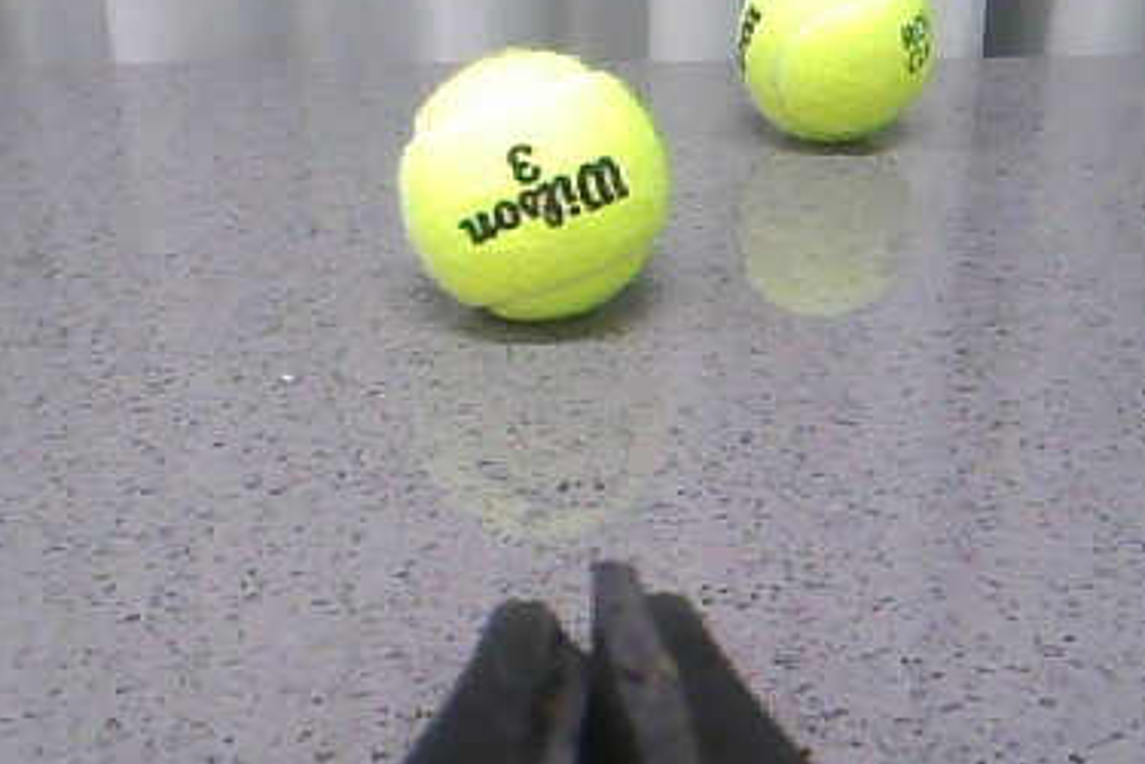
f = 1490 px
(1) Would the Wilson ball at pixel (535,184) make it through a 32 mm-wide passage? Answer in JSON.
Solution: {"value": false}
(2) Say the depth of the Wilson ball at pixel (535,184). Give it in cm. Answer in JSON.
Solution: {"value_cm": 35.8}
